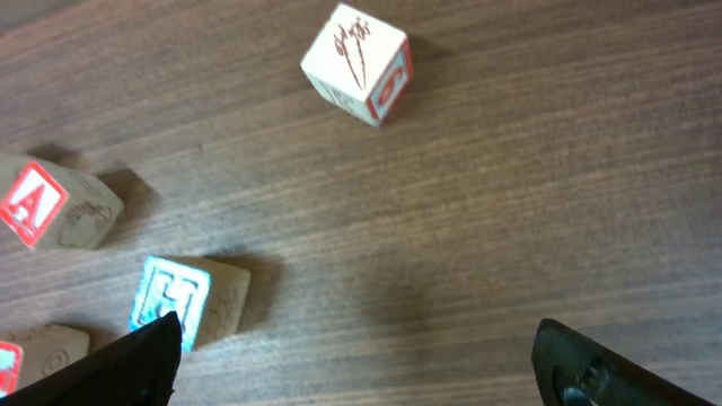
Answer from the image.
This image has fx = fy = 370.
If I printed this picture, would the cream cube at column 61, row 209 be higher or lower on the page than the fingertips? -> higher
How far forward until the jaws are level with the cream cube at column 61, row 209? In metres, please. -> 0.070 m
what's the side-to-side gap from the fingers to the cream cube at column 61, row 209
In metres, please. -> left 0.130 m
